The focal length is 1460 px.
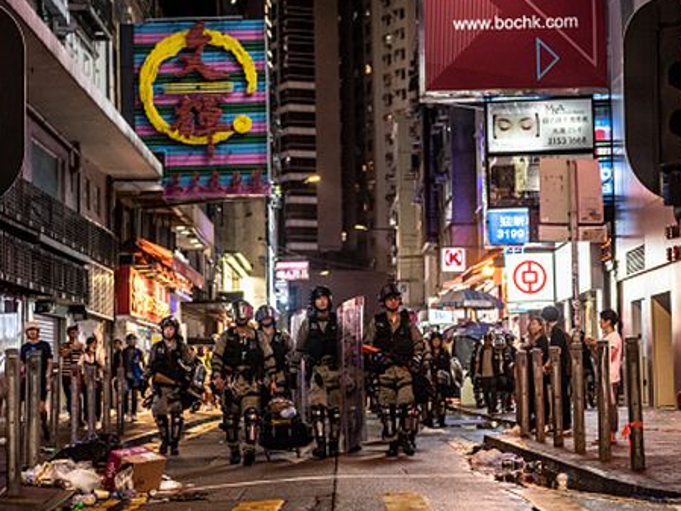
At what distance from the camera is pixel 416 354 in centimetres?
1784

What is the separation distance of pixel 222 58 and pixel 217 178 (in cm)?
398

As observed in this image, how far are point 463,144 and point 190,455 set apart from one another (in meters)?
56.1

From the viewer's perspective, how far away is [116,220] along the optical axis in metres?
47.6

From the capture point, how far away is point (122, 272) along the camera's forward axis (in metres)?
47.0

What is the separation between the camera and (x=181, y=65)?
152 ft

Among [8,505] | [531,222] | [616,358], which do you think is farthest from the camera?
[531,222]

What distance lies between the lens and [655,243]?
1364 inches

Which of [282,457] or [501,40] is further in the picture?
[501,40]

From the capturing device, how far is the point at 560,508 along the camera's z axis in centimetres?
1098

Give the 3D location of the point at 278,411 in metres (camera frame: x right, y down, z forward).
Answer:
(-0.77, 1.94, 18.14)

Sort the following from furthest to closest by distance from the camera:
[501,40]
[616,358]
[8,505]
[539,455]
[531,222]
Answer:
[531,222] > [501,40] > [616,358] > [539,455] > [8,505]

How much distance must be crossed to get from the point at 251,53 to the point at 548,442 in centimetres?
2883

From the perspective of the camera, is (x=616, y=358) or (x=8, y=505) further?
(x=616, y=358)

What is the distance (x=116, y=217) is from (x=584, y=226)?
3060cm

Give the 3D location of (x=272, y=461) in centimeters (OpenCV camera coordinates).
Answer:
(-83, 252, 1783)

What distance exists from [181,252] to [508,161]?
2581cm

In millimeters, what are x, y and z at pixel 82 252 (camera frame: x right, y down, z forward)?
(-6858, -81, 38776)

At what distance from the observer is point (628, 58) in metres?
12.5

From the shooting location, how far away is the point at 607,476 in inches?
519

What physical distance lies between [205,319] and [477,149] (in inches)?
764

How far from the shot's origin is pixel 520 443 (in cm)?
1944

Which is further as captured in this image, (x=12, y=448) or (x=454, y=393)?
(x=454, y=393)
